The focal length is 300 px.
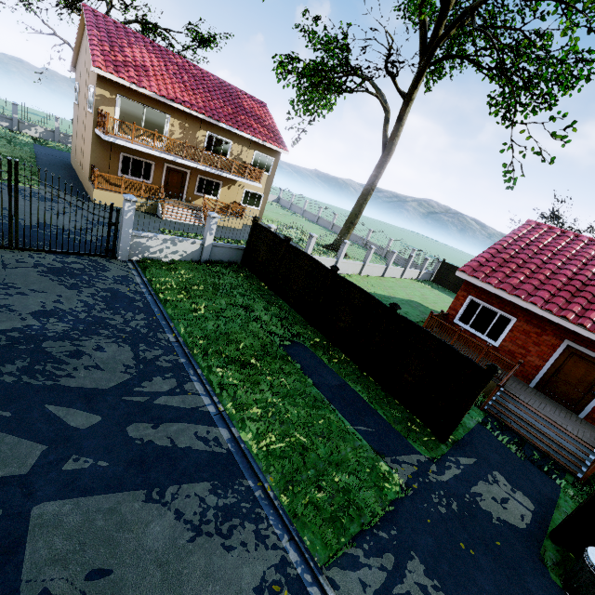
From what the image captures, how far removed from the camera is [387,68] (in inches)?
872

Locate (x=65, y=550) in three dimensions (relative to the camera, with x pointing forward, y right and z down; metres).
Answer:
(3.85, -3.00, 3.28)

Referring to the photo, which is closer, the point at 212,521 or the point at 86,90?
the point at 212,521

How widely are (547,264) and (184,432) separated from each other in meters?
15.3

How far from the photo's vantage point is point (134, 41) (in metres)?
18.9

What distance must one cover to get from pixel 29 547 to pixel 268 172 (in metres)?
25.5

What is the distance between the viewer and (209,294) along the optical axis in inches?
453

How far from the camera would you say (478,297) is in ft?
43.1

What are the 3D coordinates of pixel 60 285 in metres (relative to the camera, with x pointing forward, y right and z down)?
(8.92, -7.10, -0.35)

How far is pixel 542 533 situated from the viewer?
6523 millimetres

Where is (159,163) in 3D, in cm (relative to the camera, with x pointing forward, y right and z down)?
(2002, -929, -904)

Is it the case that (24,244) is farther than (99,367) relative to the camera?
Yes

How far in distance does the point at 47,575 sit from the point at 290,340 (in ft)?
25.2

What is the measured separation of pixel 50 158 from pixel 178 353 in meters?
25.7

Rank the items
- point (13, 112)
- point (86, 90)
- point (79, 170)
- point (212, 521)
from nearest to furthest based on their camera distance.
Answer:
1. point (212, 521)
2. point (86, 90)
3. point (79, 170)
4. point (13, 112)

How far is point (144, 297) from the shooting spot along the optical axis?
32.8 feet

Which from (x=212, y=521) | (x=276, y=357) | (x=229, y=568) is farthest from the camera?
(x=276, y=357)

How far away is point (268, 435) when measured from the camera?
652 cm

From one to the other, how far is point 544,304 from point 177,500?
43.4ft

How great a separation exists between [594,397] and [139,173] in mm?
25642

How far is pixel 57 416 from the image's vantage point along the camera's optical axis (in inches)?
211

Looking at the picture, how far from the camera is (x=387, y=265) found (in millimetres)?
24609
